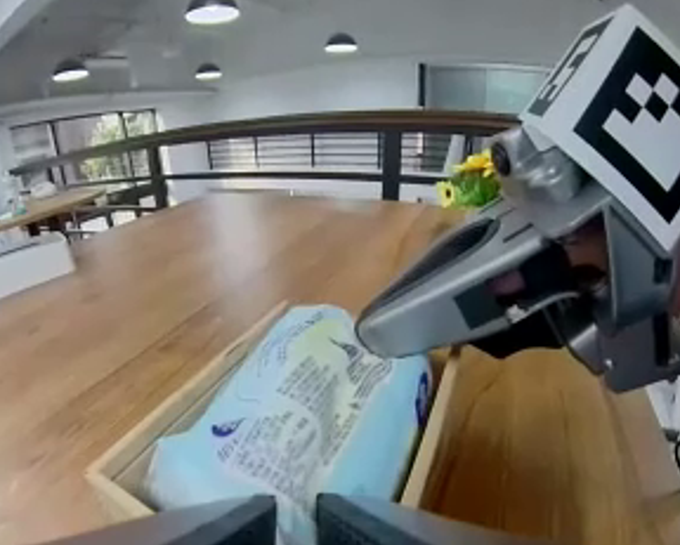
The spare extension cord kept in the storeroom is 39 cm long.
Operator: How far does the spot at <265, 329> lie from the point of view of this shot?
Robot: About 21.1 cm
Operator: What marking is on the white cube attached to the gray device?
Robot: A black and white square marker pattern
Operator: Distance of the spot at <499, 53> from the lens?
Robot: About 528.9 cm
Operator: For this image, determine the depth of the packet located at <296, 411>.
Robot: About 13.5 cm
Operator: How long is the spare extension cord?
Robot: 39 cm
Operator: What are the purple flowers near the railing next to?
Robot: The flowers near the railing are yellow, not purple, and they are next to the gray gripper device.
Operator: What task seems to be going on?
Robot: Handling a soft packet in a shallow wooden tray
Operator: Estimate the real-world distance between the packet located at <296, 411> and the spot at <423, 317>.
Robot: About 7.3 cm
